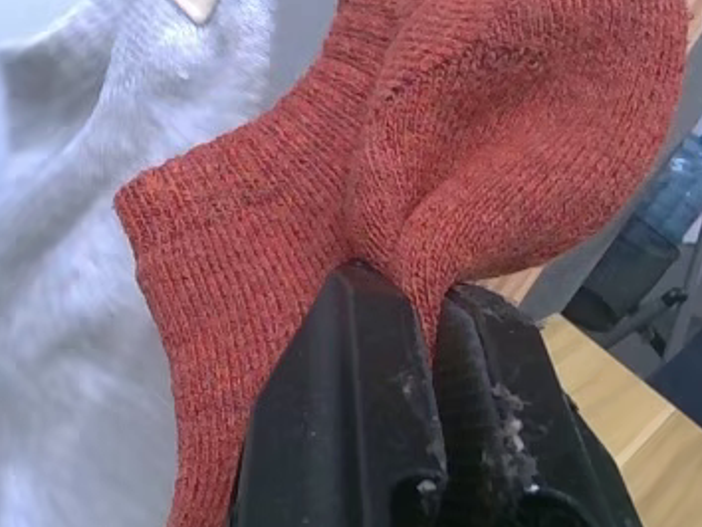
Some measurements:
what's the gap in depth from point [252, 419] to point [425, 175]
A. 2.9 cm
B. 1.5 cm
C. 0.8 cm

A. 2.9 cm

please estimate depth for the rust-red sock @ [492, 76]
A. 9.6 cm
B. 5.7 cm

A. 9.6 cm

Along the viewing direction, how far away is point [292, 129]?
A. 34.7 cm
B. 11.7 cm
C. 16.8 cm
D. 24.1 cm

B. 11.7 cm

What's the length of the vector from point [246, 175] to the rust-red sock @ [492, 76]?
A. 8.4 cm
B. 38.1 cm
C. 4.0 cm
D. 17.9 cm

C. 4.0 cm

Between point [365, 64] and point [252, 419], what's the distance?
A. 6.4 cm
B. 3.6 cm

A. 6.4 cm

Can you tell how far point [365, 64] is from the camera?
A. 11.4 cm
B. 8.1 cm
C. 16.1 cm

A. 11.4 cm

